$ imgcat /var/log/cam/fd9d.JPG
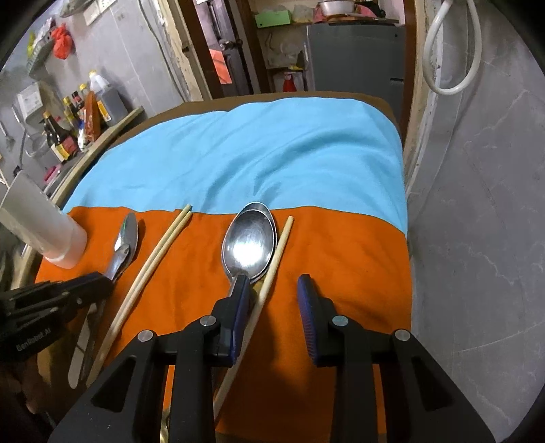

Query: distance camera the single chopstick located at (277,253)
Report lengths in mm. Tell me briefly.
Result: The depth is 131 mm.
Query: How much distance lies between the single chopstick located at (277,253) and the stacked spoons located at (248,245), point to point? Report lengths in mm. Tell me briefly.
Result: approx 20 mm
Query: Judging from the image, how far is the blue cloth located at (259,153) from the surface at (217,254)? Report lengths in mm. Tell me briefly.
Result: Best guess: 97 mm.
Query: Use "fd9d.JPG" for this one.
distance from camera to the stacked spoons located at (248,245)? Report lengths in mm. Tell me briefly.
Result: It's about 136 mm away.
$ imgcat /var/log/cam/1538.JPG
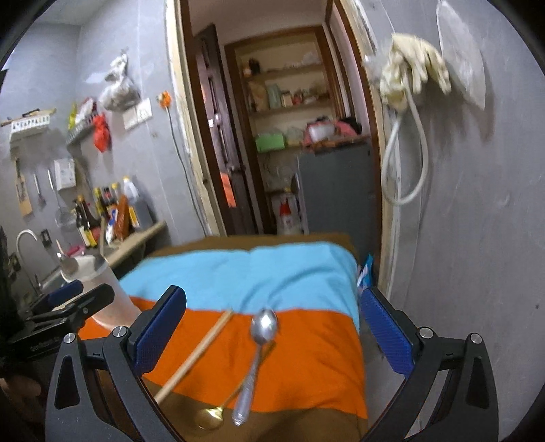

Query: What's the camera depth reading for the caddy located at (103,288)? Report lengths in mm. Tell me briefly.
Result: Approximately 131 mm.
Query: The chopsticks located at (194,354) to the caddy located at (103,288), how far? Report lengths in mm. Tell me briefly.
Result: About 154 mm apart.
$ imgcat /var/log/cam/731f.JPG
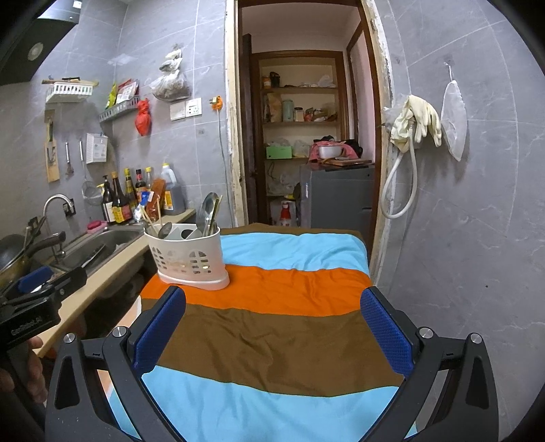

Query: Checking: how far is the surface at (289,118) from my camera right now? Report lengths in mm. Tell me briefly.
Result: Looks like 1926 mm.
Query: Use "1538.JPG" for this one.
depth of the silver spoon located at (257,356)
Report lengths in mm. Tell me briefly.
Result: I'd estimate 219 mm.
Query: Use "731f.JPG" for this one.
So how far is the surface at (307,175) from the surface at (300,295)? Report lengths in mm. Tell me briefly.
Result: 1057 mm or so.
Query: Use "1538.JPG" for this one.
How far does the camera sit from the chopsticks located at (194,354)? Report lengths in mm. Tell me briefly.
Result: Somewhere near 223 mm.
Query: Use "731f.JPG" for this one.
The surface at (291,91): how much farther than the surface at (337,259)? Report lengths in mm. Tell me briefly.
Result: The surface at (291,91) is 1327 mm farther back.
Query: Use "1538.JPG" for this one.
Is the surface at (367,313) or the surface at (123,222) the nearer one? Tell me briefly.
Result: It's the surface at (367,313).
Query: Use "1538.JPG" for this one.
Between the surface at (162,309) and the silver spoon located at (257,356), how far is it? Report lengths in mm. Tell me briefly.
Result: 187 mm
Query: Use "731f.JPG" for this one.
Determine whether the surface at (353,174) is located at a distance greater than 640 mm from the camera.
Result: Yes.
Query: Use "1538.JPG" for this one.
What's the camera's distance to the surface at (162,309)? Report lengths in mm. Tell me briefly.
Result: Roughly 80 mm from the viewpoint.
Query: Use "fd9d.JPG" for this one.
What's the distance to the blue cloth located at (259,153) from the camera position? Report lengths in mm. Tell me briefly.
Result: 181 mm from the camera.
